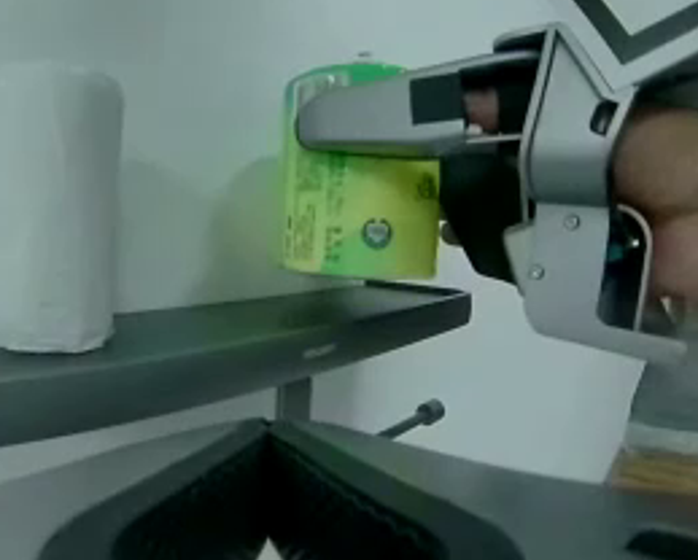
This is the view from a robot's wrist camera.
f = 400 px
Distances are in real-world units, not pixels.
[request] What's the spatial distance between the point at (330, 57) and the point at (165, 33)?
[reply] 13.4 centimetres
[request] Out of the point at (330, 57) and the point at (243, 125), which one is the farther away?
[reply] the point at (330, 57)
[request] Report the depth value at the point at (615, 450).
[reply] 142.9 centimetres
